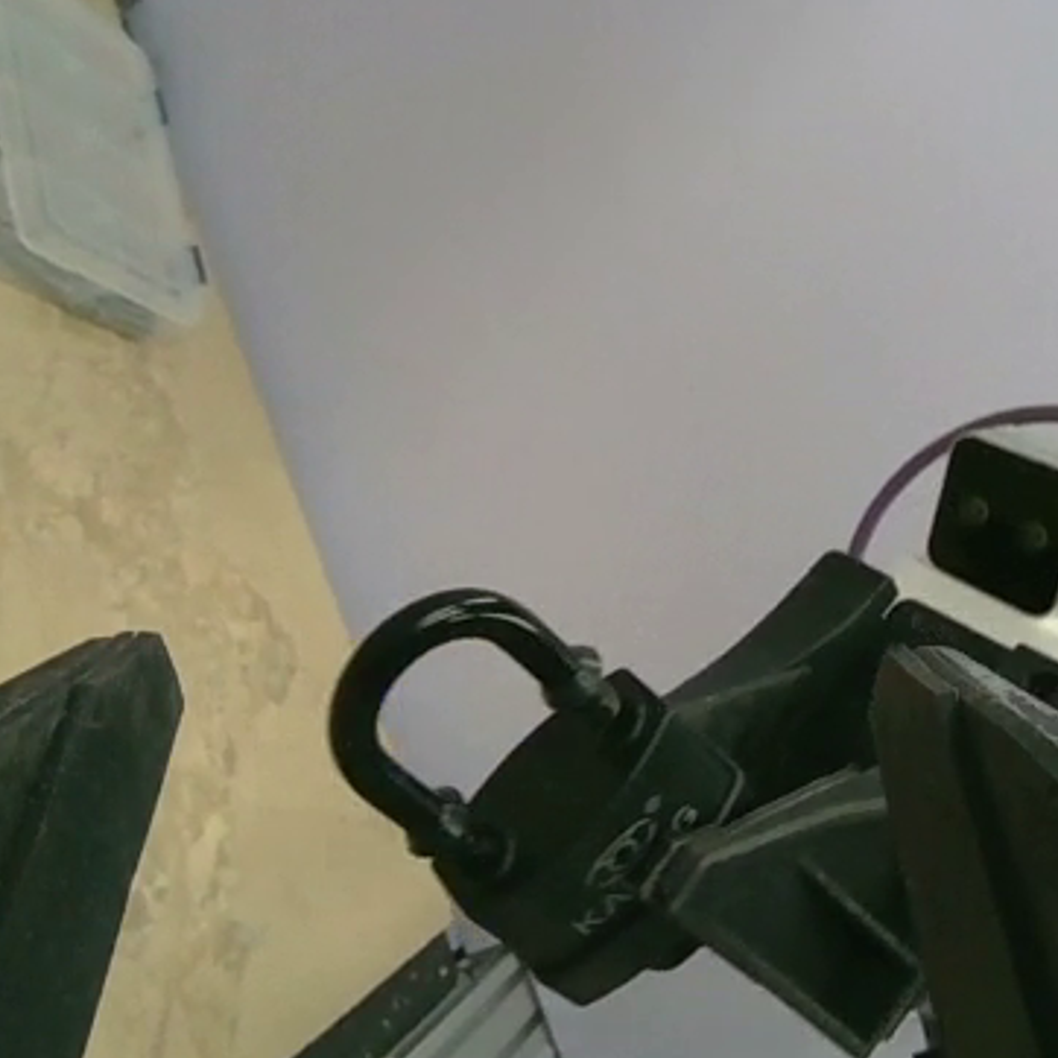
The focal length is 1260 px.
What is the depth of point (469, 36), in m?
0.86
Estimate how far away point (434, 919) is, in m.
0.77
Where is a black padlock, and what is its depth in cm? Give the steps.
Position in the image: (545, 854)
Endpoints: (448, 886), (633, 675)
Apparent size = √((633 − 448)² + (886 − 675)²) = 281 px
Real size ≈ 5.1 cm
Distance = focal length × real size ÷ apparent size = 1260 × 5.1 ÷ 281 = 22.9 cm
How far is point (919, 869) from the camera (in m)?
0.13
